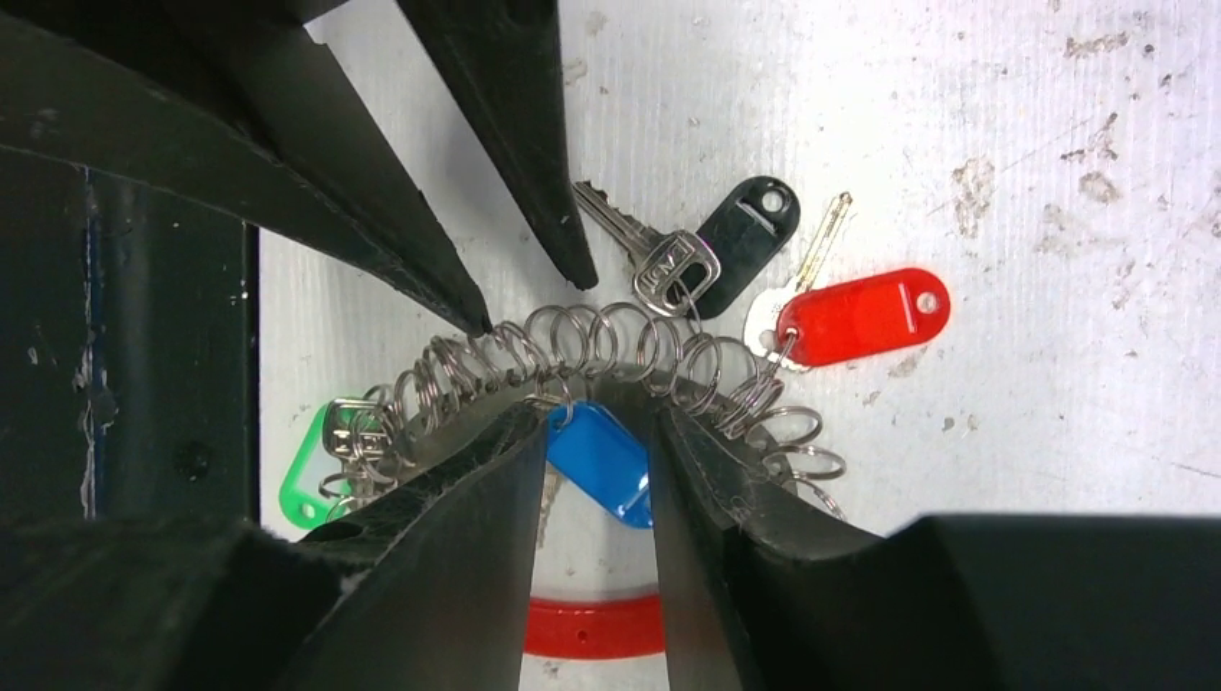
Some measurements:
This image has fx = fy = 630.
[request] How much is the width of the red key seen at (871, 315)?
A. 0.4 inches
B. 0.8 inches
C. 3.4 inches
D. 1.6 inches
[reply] B
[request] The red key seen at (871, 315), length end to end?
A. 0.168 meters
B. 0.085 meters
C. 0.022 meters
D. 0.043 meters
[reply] D
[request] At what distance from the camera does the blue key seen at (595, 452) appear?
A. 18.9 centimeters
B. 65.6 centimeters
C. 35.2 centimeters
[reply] A
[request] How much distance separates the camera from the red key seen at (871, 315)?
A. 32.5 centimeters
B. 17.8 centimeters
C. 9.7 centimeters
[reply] B
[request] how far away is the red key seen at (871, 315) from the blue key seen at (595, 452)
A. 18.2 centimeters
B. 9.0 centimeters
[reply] B
